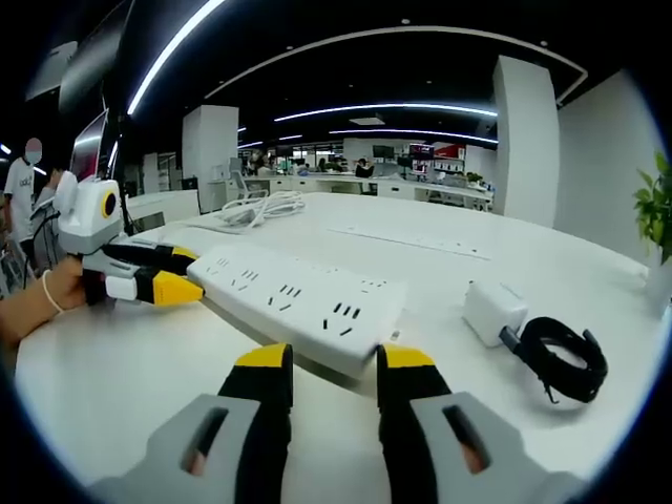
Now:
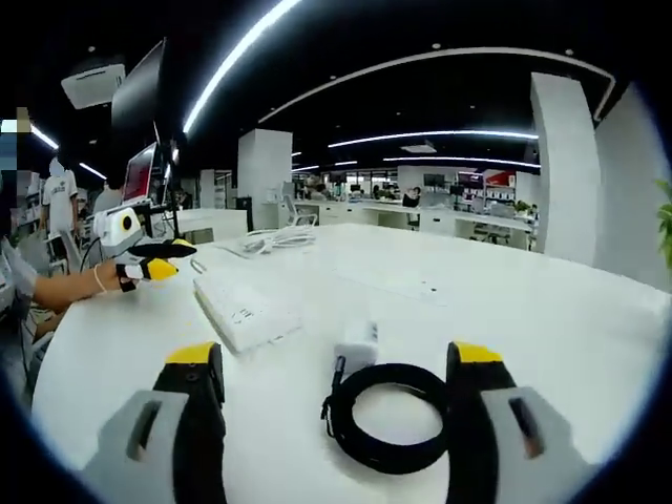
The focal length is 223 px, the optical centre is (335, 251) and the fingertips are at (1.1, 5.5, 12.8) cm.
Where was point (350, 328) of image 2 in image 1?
[494, 296]
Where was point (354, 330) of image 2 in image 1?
[501, 297]
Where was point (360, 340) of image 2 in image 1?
[519, 306]
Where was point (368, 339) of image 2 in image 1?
[521, 303]
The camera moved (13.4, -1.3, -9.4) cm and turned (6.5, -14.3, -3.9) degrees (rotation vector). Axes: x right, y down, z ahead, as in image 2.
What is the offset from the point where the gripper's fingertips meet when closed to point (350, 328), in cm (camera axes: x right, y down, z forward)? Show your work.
Same point in image 1: (494, 296)
Lens distortion: too large to triangulate
Depth ~ 19.1 cm
Right of the camera ~ 1.3 cm
Down from the camera ~ 6.9 cm
From the fingertips = (right, down, depth) - fingertips = (1.3, 6.9, 19.1) - (1.1, 5.5, 12.8) = (0.2, 1.4, 6.3) cm
Is that point where the fingertips would close? no
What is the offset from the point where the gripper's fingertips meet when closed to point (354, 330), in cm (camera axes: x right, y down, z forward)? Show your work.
Same point in image 1: (501, 297)
Lens distortion: too large to triangulate
Depth ~ 18.6 cm
Right of the camera ~ 1.6 cm
Down from the camera ~ 6.9 cm
From the fingertips = (right, down, depth) - fingertips = (1.6, 6.9, 18.6) - (1.1, 5.5, 12.8) = (0.5, 1.4, 5.8) cm
Is that point where the fingertips would close? no
